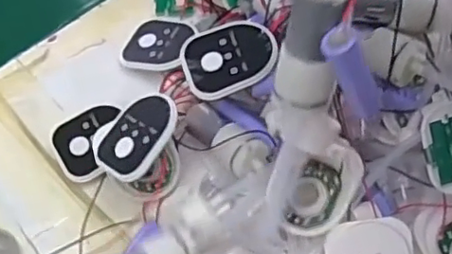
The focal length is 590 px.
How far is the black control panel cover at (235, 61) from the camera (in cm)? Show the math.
Opposite edges: (185, 76), (276, 39)
Physical size ≈ 6.1 cm
Apparent size = √((276 - 185)² + (76 - 39)²) = 98 px
Distance = focal length · physical size / apparent size = 590 · 6.1 / 98 = 36.7 cm
